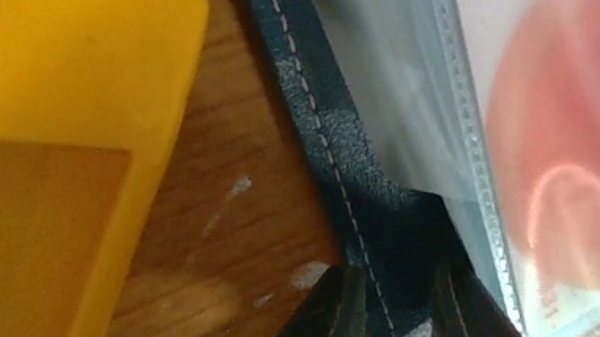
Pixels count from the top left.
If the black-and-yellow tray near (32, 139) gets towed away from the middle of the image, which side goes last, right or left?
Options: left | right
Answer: right
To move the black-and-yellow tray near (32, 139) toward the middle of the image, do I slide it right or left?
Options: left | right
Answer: right
